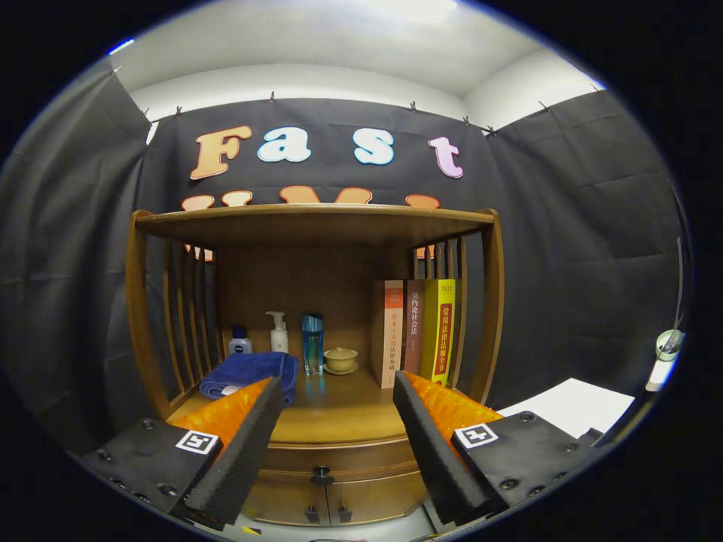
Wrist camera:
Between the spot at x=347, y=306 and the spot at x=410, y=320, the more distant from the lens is the spot at x=347, y=306.
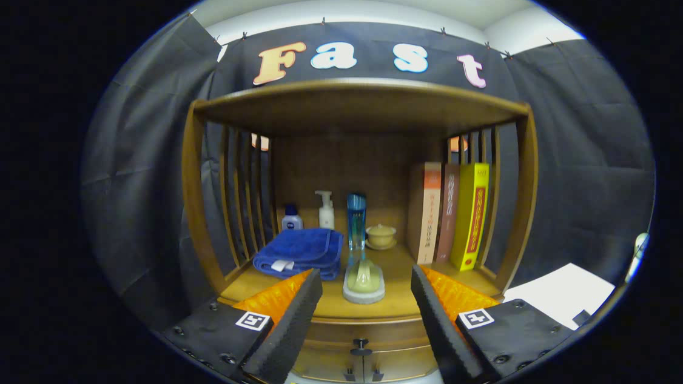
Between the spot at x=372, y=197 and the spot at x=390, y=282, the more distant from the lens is the spot at x=372, y=197.
